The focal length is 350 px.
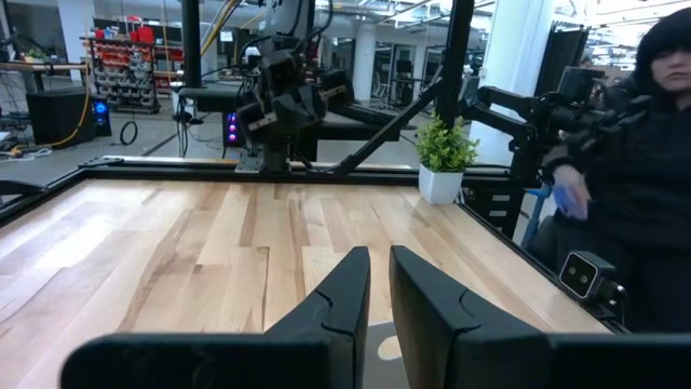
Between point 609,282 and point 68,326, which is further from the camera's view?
point 609,282

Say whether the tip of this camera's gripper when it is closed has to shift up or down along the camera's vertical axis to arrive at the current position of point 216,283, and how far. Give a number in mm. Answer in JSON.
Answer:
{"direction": "down", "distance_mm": 79}

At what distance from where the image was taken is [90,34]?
14.723 ft

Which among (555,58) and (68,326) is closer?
(68,326)

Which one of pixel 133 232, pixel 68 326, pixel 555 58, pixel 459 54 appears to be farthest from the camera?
pixel 555 58

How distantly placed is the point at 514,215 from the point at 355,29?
3.971 metres

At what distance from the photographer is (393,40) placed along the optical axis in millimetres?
4255

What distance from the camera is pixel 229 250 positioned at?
1.553 ft

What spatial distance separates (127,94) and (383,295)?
226.59 inches

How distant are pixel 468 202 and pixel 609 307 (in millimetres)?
464

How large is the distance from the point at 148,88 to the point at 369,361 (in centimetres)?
589.4

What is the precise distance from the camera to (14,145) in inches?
145.31

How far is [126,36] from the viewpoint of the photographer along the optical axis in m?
4.671

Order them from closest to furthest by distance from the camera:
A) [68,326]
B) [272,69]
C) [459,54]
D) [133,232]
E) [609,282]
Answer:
[68,326] < [609,282] < [133,232] < [272,69] < [459,54]

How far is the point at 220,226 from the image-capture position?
53.8 cm

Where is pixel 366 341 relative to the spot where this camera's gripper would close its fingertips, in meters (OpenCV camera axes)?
(0.002, 0.076, 0.120)

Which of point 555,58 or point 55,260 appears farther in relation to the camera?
point 555,58

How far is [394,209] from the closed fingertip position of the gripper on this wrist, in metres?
0.561

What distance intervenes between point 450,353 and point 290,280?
0.375 m

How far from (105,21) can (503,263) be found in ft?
19.188

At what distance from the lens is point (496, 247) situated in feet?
1.771

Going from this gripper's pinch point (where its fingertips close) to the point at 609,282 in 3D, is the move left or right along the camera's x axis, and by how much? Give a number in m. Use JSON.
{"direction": "right", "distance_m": 0.284}

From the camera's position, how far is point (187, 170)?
0.738 meters

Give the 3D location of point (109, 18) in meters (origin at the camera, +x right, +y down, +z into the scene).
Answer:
(-3.158, -2.362, 4.566)

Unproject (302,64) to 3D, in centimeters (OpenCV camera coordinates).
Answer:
(-7.5, -21.8, 56.9)

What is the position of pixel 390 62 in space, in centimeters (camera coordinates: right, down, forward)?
(51.5, -167.7, 431.5)

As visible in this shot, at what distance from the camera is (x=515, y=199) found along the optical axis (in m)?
0.856
